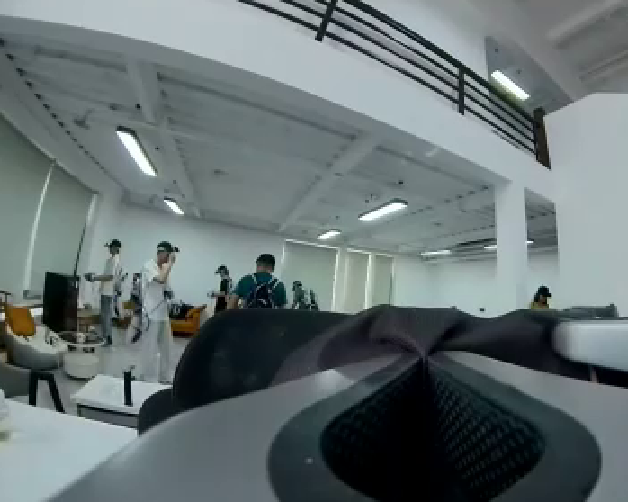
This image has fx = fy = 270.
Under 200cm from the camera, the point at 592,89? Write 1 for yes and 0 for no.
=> 0
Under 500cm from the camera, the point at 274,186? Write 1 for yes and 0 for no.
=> 1
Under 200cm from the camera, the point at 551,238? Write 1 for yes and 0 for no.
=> 0
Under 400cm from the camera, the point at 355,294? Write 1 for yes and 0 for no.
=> 0
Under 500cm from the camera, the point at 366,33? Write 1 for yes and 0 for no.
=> 1
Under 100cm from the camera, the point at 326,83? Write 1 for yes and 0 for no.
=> 0
